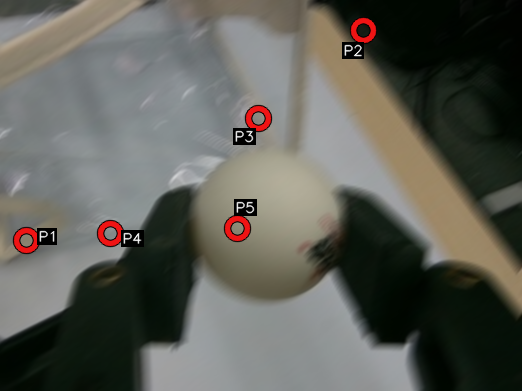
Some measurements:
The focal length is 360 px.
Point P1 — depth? 221 mm
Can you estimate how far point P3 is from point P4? 183 mm
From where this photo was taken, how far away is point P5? 80 mm
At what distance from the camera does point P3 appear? 361 mm
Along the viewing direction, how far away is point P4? 267 mm
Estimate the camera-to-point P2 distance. 1487 mm
